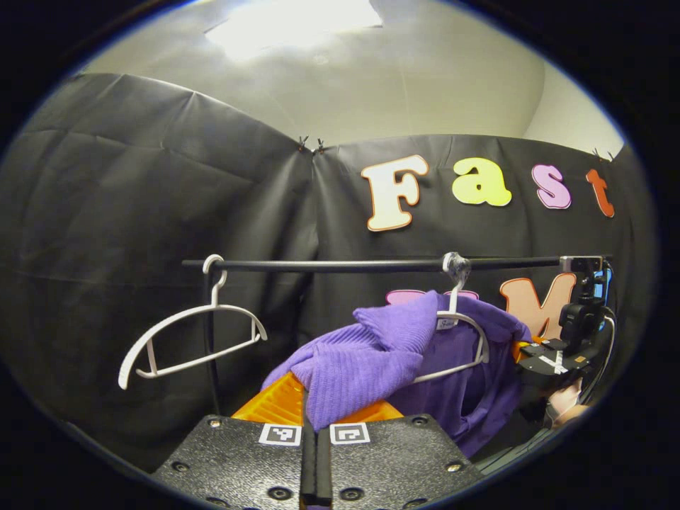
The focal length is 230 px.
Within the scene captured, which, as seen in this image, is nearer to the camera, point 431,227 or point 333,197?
point 431,227

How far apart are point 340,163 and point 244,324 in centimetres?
83.8

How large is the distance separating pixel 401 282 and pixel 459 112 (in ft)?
5.659

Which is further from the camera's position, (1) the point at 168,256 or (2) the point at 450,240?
(2) the point at 450,240

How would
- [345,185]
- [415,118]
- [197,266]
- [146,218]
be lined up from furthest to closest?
[415,118]
[345,185]
[146,218]
[197,266]

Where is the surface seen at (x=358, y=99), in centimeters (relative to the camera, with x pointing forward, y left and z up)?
(146.9, -19.2, 147.0)

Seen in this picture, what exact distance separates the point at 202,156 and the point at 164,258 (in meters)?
0.343

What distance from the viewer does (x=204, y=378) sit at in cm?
44.7

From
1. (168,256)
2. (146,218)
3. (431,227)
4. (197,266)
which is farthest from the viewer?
(431,227)

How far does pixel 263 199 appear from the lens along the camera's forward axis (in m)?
0.706

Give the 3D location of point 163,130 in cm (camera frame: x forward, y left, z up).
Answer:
(37.3, 45.2, 38.4)

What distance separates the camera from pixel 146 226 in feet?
1.185

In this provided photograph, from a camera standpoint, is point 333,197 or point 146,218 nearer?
point 146,218

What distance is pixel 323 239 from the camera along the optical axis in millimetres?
897

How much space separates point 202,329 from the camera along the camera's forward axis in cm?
46.7

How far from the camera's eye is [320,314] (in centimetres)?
81.0

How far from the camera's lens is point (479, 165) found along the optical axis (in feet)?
2.209

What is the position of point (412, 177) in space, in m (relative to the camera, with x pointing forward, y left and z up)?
(0.777, -0.278, 0.328)

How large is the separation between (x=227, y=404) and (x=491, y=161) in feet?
4.275

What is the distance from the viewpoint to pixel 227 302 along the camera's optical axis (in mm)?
537

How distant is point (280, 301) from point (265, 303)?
6.7 centimetres

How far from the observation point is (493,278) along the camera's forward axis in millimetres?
589

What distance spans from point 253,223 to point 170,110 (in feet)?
1.644
